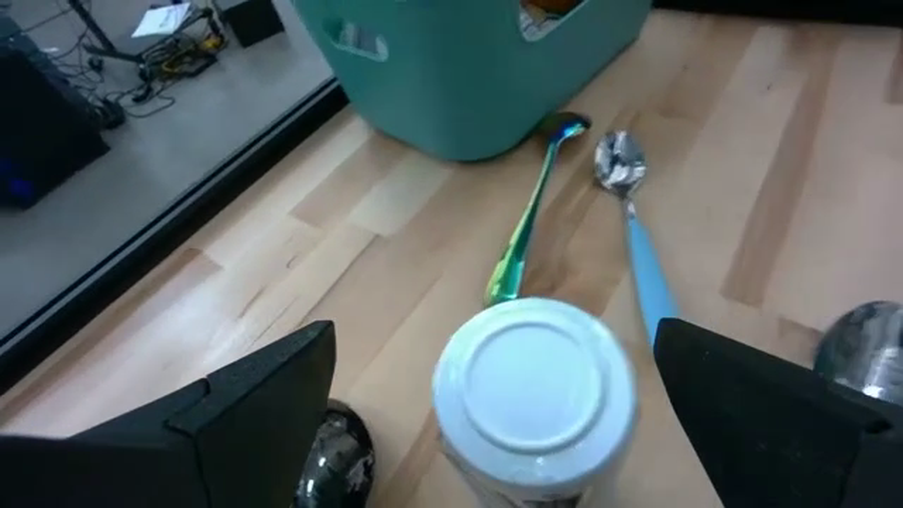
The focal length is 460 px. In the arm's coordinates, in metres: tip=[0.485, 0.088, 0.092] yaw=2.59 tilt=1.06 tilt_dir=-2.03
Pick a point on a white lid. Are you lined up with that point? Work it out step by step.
White lid: pixel (535, 380)
Where the gripper would land if lowered straight down: (497, 337)
Error right in the image: about 0.007 m
Error up in the image: about -0.011 m
Image right, in the arm's axes = (cos(yaw), sin(yaw)) = (cos(2.59), sin(2.59)) = (-0.852, 0.524)
Image up, in the arm's axes = (-sin(yaw), cos(yaw)) = (-0.524, -0.852)
Move = error right * image right + error up * image up = 0.007 * (-0.852, 0.524) + (-0.011) * (-0.524, -0.852) = (0.000, 0.013) m
Target = tip + move = (0.485, 0.088) + (0.000, 0.013) = (0.485, 0.101) m
Distance to move = sqrt(0.000^2 + 0.013^2) = 0.013 m
Lined up (within 0.02 m)? 0.013 < 0.02, so yes
